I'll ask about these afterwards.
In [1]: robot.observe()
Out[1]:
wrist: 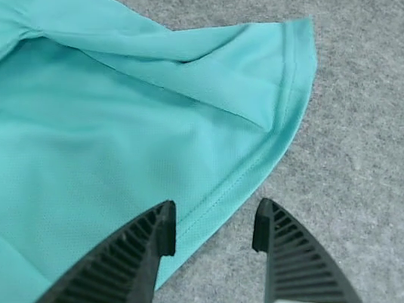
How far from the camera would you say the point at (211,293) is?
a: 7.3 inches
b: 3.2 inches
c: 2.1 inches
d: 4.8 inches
a

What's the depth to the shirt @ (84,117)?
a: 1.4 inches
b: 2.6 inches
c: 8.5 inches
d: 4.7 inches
c

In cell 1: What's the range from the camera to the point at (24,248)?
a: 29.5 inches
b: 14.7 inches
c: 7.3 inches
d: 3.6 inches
c

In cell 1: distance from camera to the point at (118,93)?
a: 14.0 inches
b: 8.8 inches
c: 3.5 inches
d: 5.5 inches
b

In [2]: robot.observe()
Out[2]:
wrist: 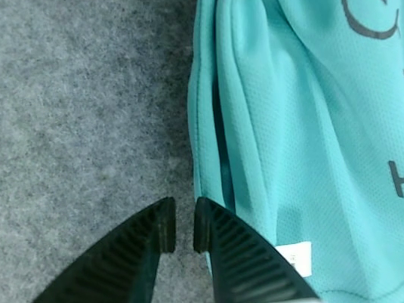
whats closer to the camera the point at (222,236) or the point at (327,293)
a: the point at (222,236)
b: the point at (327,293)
a

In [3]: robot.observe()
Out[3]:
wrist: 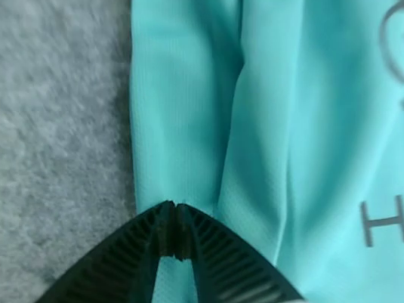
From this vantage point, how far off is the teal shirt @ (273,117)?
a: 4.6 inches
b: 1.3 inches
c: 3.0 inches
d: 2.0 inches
a

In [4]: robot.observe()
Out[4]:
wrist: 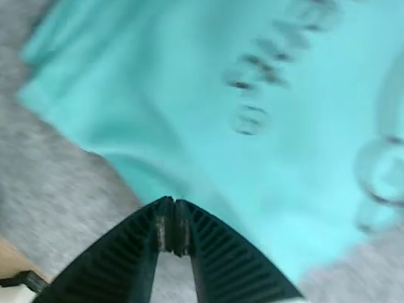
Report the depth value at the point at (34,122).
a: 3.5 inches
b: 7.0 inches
b

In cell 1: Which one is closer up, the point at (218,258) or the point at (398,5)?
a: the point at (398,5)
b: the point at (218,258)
b

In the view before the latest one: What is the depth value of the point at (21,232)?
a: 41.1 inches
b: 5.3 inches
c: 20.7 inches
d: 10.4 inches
b

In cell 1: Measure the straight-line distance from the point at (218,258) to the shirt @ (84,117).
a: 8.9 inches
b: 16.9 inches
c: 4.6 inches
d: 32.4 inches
c

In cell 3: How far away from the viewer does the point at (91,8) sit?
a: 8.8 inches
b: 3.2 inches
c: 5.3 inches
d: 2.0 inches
c

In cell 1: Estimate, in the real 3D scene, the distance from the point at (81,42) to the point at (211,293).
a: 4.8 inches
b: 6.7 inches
b

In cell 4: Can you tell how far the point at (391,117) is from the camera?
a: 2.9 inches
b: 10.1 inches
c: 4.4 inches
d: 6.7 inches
d

